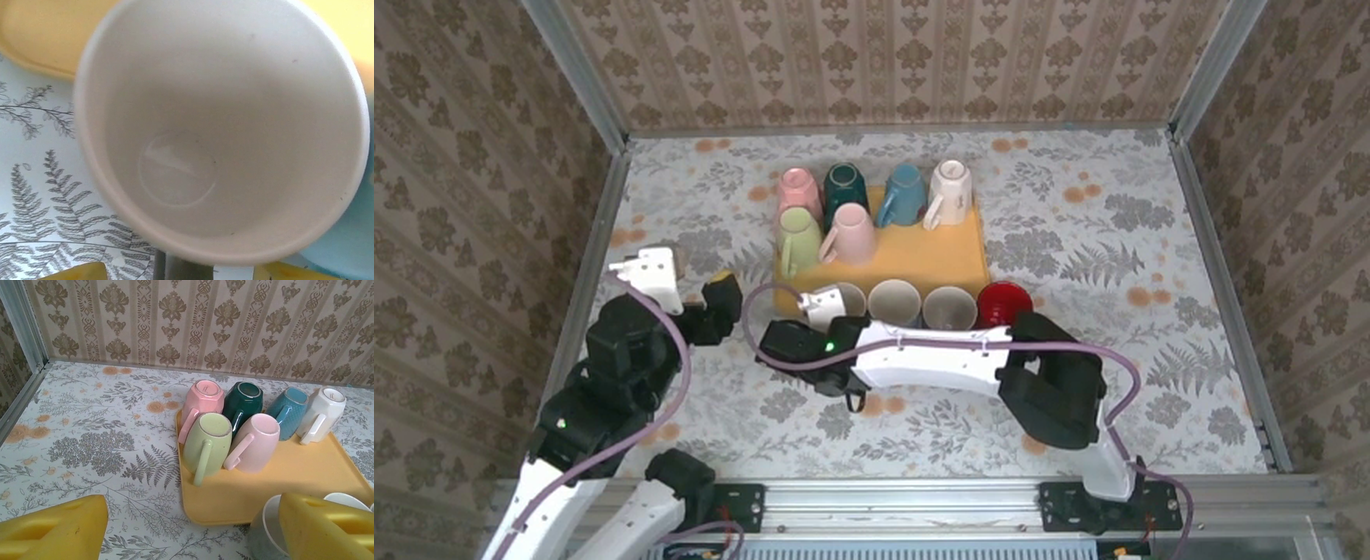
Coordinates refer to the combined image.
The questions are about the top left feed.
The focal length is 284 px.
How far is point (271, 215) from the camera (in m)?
0.089
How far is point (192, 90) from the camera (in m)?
0.118
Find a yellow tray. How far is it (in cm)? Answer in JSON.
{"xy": [38, 29], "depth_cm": 17.1}
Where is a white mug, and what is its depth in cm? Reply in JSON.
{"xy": [219, 124], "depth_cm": 13.3}
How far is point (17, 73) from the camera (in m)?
0.168
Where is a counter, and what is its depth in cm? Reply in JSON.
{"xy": [8, 174], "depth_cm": 15.7}
